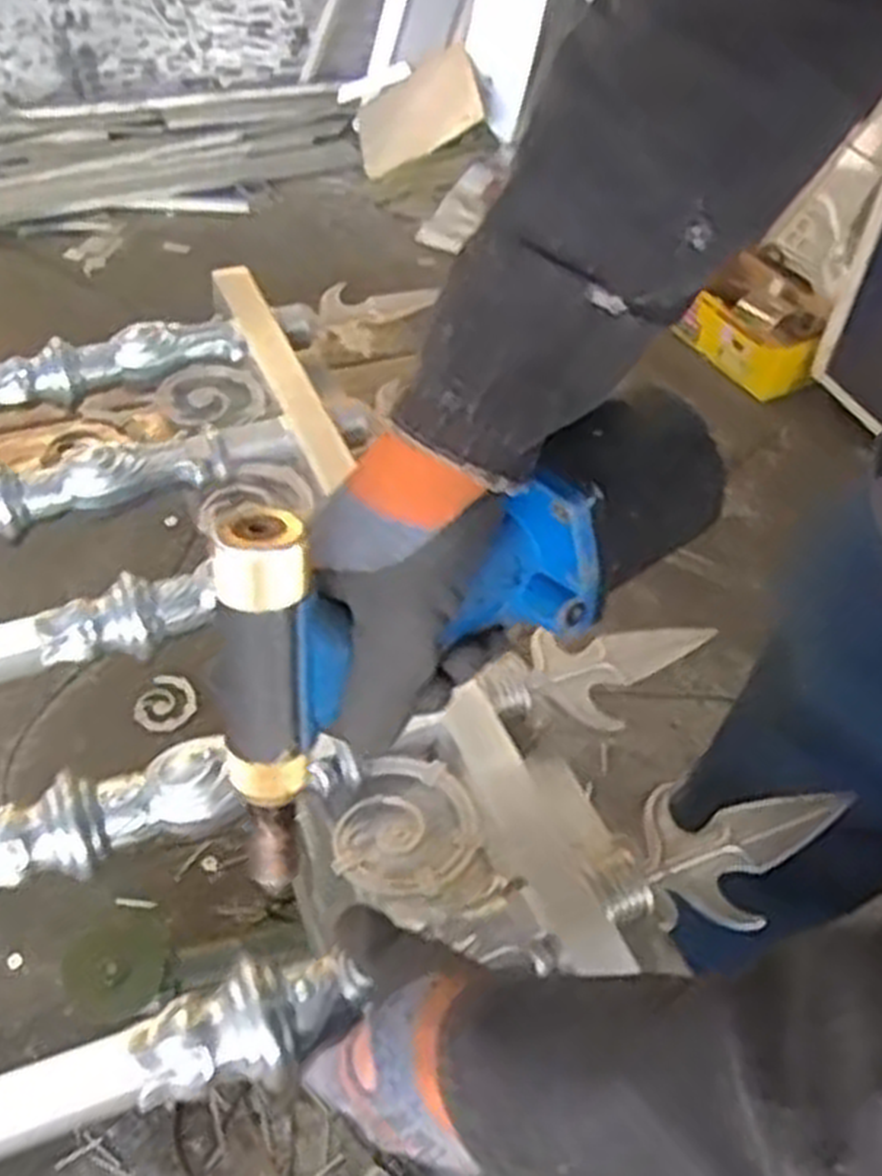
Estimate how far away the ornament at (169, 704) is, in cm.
143.3
